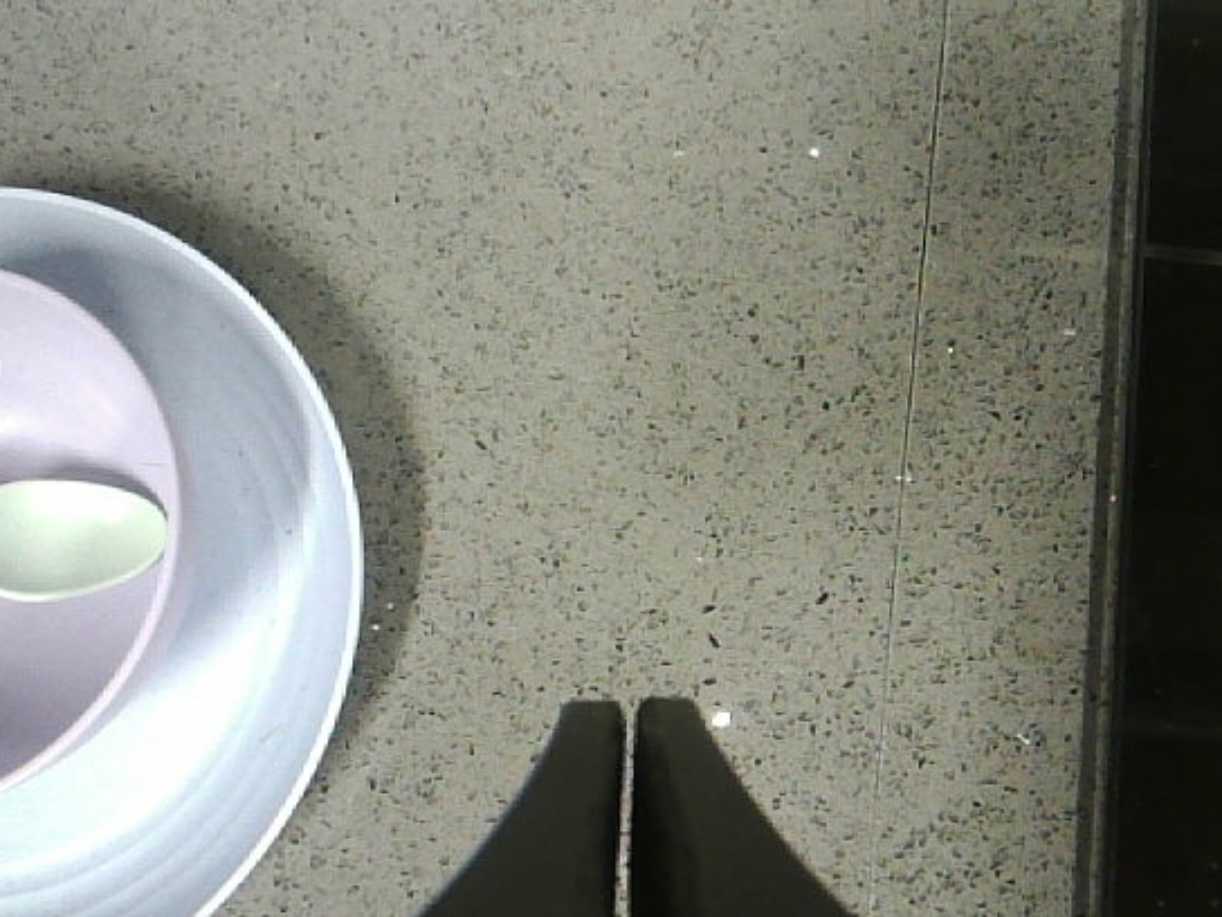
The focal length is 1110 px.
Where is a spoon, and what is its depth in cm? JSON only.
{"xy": [32, 540], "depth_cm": 30.6}
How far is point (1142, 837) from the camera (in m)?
0.295
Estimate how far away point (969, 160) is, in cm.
33.6
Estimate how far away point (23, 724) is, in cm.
28.6
